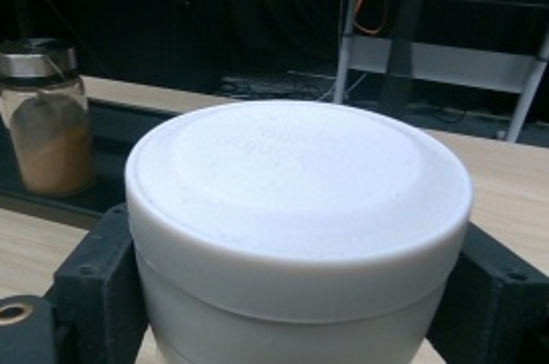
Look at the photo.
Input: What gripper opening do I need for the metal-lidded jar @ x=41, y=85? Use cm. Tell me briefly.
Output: From the image, the width of the metal-lidded jar @ x=41, y=85 is estimated at 6 centimeters.
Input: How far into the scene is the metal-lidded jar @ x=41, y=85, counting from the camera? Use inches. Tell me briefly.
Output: Seen from the camera, the metal-lidded jar @ x=41, y=85 lies at a depth of 12 inches.
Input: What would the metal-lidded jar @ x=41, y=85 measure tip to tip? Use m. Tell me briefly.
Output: The longest visible dimension of the metal-lidded jar @ x=41, y=85 is 0.12 meters.
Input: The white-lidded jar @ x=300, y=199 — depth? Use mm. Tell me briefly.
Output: From where the picture was taken, the white-lidded jar @ x=300, y=199 is about 65 millimeters away.
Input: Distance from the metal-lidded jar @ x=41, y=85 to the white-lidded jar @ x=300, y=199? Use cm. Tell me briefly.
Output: The 3D distance between the white-lidded jar @ x=300, y=199 and the metal-lidded jar @ x=41, y=85 comes to 28 centimeters.
